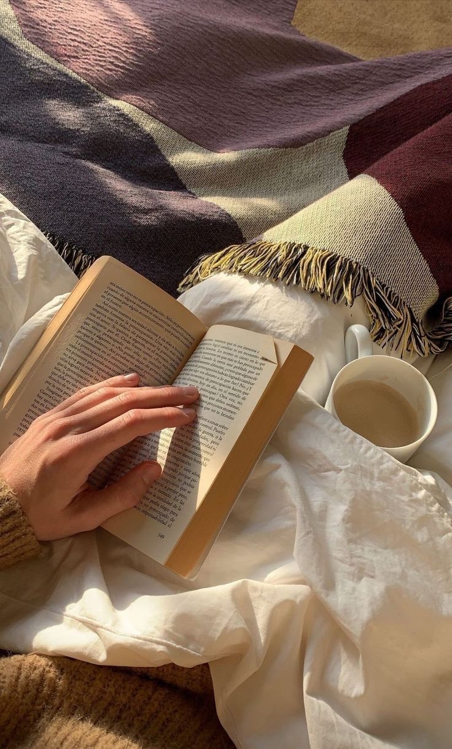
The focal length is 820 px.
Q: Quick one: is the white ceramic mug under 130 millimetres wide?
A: yes
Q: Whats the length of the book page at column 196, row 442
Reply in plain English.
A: In real life, the book page at column 196, row 442 is about 175 millimetres long.
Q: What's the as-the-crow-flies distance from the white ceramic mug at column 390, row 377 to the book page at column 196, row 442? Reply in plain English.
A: The real-world distance between the white ceramic mug at column 390, row 377 and the book page at column 196, row 442 is approximately 163 millimetres.
